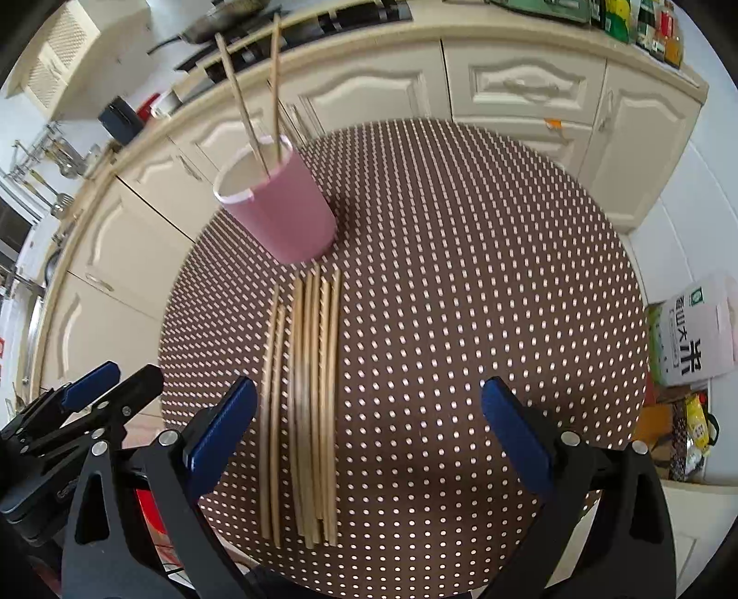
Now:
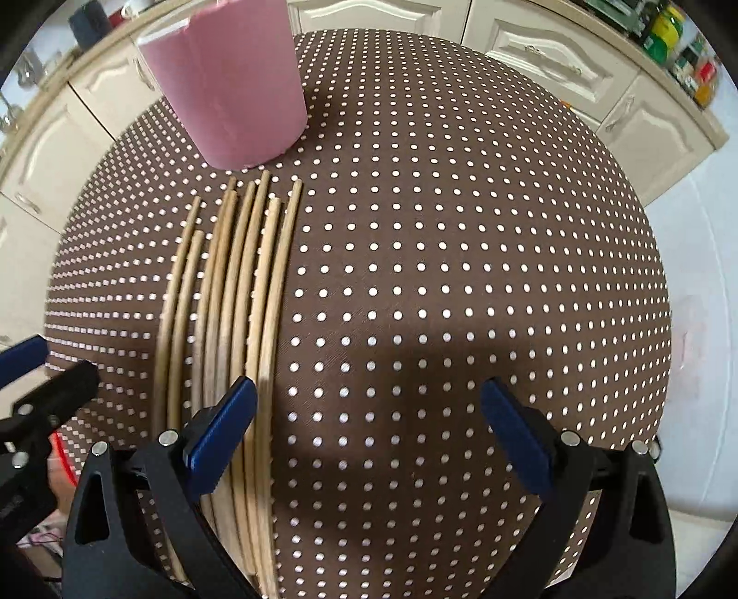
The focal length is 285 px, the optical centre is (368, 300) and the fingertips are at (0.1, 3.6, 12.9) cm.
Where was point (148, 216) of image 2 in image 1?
[242, 299]
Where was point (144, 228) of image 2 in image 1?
[240, 309]
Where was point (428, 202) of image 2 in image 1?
[436, 272]
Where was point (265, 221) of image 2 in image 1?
[322, 299]
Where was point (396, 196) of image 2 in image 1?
[409, 271]
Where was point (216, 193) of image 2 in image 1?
[288, 280]
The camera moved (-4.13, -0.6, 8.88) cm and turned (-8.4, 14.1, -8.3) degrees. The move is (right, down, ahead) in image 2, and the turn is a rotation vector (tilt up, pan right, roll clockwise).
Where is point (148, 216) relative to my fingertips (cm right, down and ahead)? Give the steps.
Match in image 1: (242, 299)
Lens distortion: too large to triangulate
Estimated depth ≈ 14.2 cm
Right of the camera ≈ -14.7 cm
Down from the camera ≈ -5.7 cm
From the fingertips = (right, down, depth) - fingertips = (-14.7, -5.7, 14.2) - (0.1, 3.6, 12.9) = (-14.8, -9.3, 1.3) cm
Between the fingers? no
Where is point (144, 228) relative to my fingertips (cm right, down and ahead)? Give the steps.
Match in image 1: (240, 309)
Lens distortion: too large to triangulate
Estimated depth ≈ 14.1 cm
Right of the camera ≈ -14.9 cm
Down from the camera ≈ -4.8 cm
From the fingertips = (right, down, depth) - fingertips = (-14.9, -4.8, 14.1) - (0.1, 3.6, 12.9) = (-15.0, -8.4, 1.2) cm
Between the fingers? no
